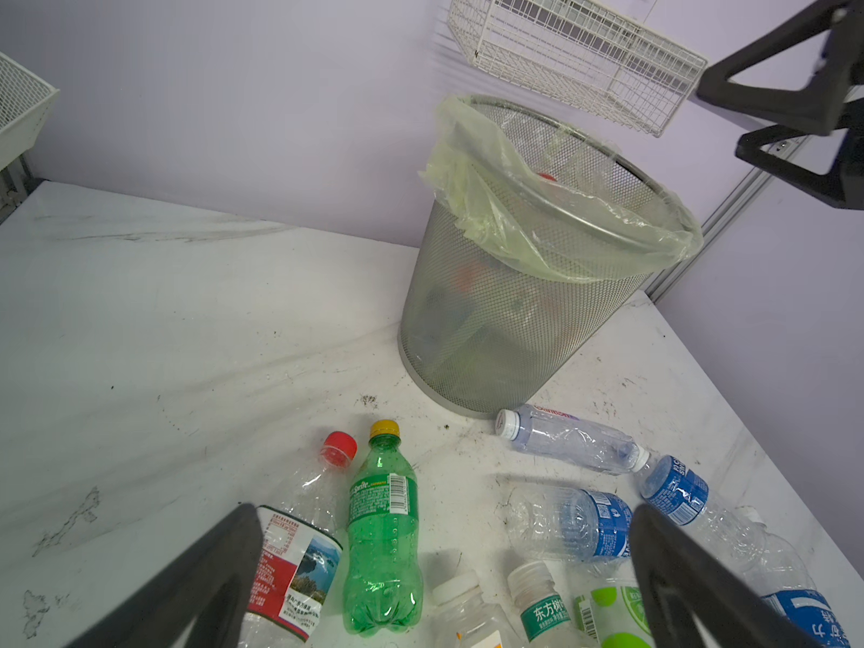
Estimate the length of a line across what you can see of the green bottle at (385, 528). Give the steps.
Physical span ≈ 5.9 cm
Edge pixels: (347, 528), (418, 528)
Apparent span = 418 − 347 = 71 px
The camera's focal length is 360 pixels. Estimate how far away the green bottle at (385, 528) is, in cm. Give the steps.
Distance = focal length × physical span / apparent span = 360 × 5.9 / 71 = 29.9 cm
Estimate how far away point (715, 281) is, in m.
0.817
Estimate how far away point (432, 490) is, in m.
0.390
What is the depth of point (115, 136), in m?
0.487
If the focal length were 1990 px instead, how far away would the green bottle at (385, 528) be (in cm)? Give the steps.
Distance = focal length × physical span / apparent span = 1990 × 5.9 / 71 = 165.4 cm
